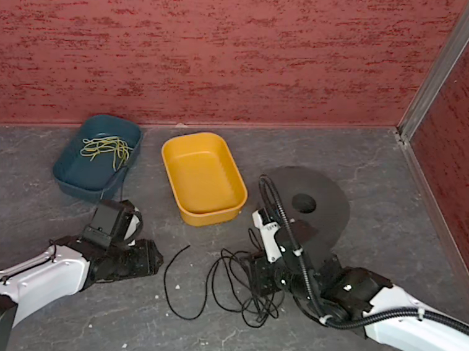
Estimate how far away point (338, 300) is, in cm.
59.4
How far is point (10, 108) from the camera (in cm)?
123.7
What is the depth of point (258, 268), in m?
0.743
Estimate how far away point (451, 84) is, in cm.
108.1
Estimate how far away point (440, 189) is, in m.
1.138
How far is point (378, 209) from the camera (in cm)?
108.0
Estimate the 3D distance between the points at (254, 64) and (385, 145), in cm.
43.3
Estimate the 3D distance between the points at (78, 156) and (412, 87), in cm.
88.6
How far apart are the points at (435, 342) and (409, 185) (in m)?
0.714
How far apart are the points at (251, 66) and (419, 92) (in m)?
0.454
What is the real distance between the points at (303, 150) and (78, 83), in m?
0.616
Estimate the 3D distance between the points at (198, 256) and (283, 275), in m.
0.299
